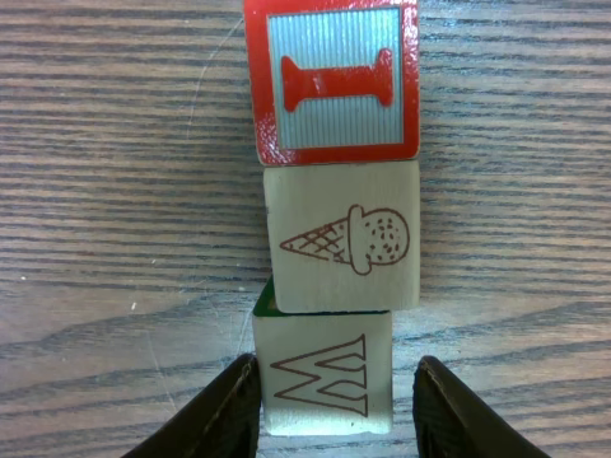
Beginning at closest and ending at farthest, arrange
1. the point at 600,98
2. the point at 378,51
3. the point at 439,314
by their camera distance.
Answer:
the point at 378,51, the point at 600,98, the point at 439,314

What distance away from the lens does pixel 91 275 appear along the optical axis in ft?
0.401

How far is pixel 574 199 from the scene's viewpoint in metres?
0.101

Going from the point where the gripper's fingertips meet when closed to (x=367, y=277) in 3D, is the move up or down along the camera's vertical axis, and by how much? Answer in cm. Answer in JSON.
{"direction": "up", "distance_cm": 2.5}

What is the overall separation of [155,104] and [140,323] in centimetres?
6.3

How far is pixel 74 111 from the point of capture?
10.9cm

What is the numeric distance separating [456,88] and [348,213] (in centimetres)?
4.6

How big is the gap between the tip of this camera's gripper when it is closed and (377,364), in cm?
1.3

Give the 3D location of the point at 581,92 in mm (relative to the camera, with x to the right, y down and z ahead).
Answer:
(66, -33, 94)

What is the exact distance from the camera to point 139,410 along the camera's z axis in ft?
0.439

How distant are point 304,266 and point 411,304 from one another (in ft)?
0.075

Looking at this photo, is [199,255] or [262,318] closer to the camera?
[262,318]

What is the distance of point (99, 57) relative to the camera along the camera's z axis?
4.13 inches

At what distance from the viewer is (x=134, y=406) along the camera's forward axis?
13.4 cm

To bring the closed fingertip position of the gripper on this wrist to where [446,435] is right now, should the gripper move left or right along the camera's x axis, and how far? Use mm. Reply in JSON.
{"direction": "right", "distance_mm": 18}

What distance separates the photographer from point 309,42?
0.232 ft

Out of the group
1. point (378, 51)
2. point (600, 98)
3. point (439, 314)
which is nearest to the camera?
point (378, 51)

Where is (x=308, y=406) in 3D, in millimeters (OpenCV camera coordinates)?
(1, 39, 91)

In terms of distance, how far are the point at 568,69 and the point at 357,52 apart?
0.059 meters

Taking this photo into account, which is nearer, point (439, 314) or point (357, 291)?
point (357, 291)

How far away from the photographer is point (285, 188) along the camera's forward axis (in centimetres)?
7.8

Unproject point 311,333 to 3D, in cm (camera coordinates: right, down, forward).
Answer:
(0.1, 2.2, 8.7)

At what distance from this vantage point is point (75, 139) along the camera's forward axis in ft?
0.365

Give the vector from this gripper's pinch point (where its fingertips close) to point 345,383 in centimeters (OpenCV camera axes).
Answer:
(0.2, -0.1, -0.6)

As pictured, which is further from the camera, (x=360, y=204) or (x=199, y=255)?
(x=199, y=255)

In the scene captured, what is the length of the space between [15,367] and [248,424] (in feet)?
0.299

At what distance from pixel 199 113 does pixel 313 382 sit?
0.231 ft
